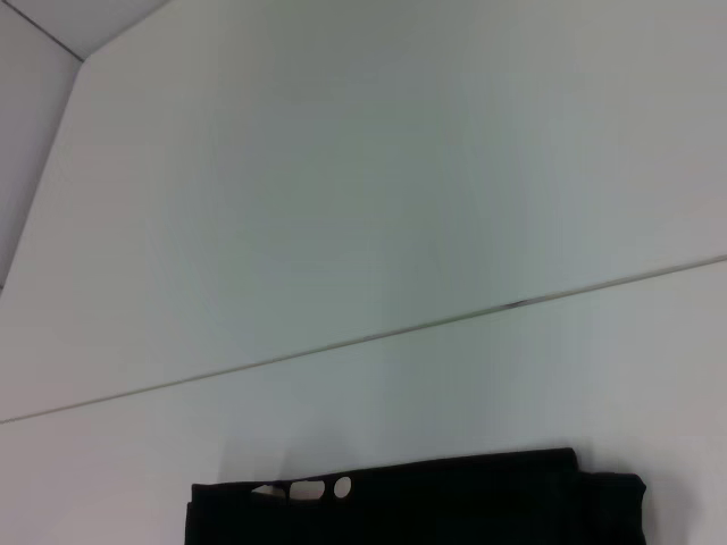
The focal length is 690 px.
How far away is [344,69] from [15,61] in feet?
1.989

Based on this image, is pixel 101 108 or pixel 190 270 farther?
pixel 101 108

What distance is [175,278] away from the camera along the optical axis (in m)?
0.665

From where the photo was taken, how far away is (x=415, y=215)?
1.668 ft

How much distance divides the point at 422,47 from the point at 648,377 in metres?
0.356

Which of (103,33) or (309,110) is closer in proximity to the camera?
(309,110)

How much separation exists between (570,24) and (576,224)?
16.9cm

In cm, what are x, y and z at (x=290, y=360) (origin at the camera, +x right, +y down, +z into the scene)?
(-6.1, 6.5, 52.1)

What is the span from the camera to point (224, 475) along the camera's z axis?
509 mm

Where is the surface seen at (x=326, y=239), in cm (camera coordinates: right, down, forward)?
(-3.6, -2.9, 55.7)

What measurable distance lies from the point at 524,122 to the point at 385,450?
0.245 metres

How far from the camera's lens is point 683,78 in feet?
1.389

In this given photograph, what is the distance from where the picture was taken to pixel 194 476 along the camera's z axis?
1.731 feet

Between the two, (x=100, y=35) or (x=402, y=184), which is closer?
(x=402, y=184)

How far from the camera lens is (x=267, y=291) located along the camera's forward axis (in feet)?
1.879

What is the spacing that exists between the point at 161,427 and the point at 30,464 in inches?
7.67

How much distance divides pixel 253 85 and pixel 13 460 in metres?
0.458

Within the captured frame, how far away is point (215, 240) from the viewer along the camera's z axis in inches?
25.75

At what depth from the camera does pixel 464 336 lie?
43.5cm

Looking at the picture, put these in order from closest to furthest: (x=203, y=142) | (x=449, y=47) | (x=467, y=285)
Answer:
(x=467, y=285) < (x=449, y=47) < (x=203, y=142)

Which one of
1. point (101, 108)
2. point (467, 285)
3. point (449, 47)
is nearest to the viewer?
point (467, 285)

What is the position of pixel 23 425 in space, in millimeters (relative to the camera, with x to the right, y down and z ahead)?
(-359, 156, 718)

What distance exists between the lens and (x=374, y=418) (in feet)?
1.473
